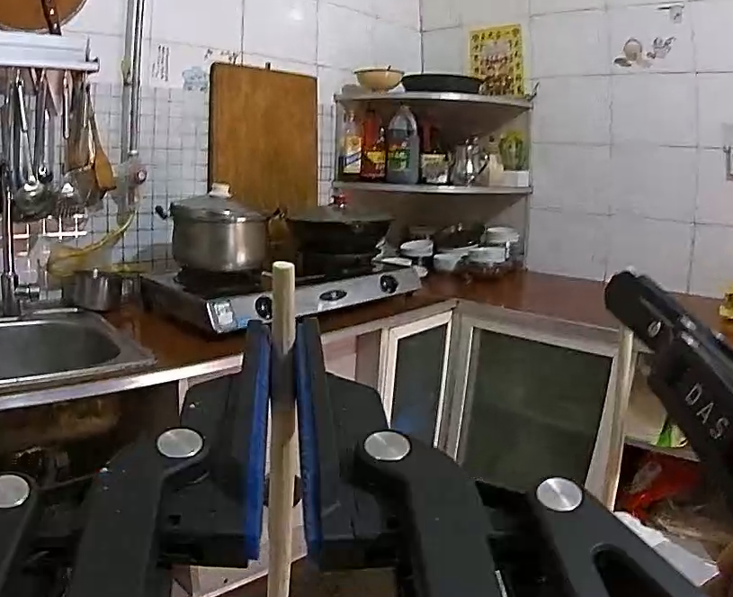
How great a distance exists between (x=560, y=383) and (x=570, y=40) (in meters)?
1.221

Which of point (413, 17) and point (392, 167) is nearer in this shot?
point (392, 167)

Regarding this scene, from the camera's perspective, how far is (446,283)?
184.1cm

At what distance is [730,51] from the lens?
1419 millimetres

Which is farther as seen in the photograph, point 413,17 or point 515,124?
point 413,17

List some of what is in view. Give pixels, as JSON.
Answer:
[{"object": "chopstick", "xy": [278, 528]}]

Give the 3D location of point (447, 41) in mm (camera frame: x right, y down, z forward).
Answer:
(370, -1061, 2161)

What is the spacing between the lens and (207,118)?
155.7cm

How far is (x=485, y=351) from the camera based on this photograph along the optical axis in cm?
163.0

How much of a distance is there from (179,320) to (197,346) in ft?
0.575

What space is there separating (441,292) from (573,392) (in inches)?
20.93

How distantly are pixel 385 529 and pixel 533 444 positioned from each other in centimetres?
162.4

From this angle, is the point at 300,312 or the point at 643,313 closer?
the point at 643,313

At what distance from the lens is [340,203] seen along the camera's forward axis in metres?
2.003

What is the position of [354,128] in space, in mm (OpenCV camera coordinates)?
(-36, -617, 1965)

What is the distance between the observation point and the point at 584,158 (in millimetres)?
1871

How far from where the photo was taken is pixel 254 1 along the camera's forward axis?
62.73 inches

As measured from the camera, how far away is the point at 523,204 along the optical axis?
2063mm
